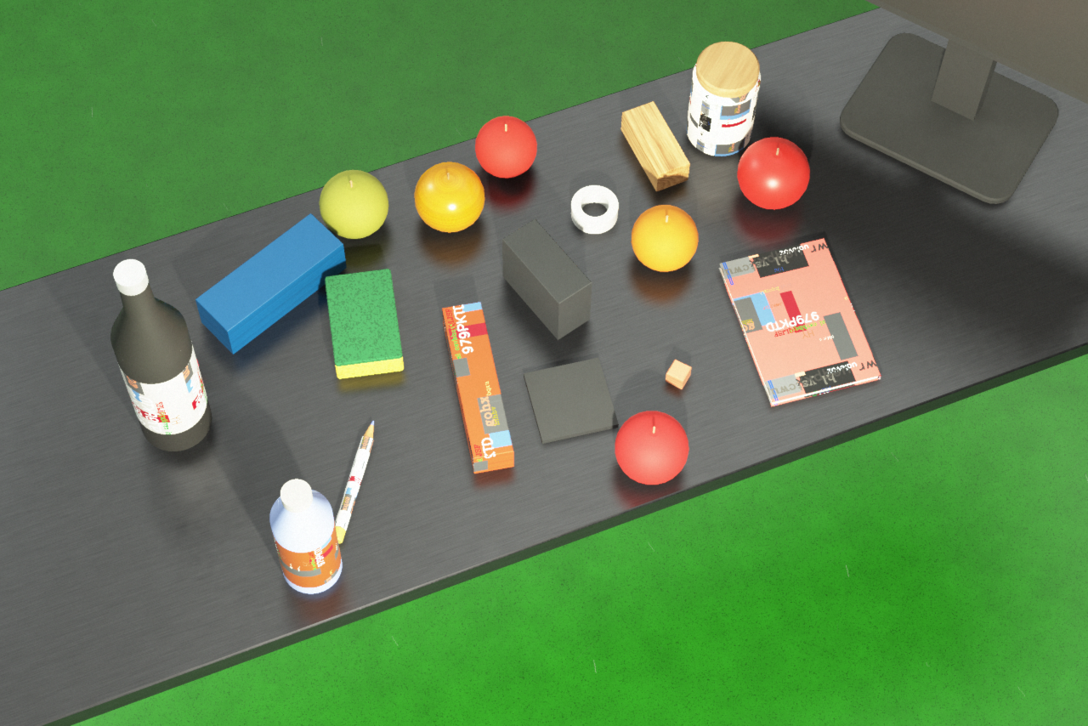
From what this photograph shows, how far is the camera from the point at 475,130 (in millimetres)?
3243

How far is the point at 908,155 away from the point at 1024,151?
0.135 meters

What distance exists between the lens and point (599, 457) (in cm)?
218.3

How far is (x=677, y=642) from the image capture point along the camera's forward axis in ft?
9.274

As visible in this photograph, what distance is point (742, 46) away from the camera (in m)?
2.293

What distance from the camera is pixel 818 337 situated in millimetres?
2246

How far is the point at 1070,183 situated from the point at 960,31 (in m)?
0.236

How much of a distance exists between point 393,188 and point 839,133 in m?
0.524

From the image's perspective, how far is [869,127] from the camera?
2.383 meters

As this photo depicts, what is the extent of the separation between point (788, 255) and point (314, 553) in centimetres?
64.9

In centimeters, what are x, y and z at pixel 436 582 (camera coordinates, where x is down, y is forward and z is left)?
(22.7, 211.6, 11.1)

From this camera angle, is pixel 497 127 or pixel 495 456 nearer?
pixel 495 456

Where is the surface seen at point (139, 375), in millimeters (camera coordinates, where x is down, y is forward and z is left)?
(12, 2037, 402)

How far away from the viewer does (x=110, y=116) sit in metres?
3.250

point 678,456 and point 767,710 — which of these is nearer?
point 678,456

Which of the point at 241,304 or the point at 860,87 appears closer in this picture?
the point at 241,304

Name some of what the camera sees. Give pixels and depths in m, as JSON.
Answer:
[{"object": "sponge", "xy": [364, 323], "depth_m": 2.221}]

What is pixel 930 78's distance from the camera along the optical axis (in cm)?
241.9
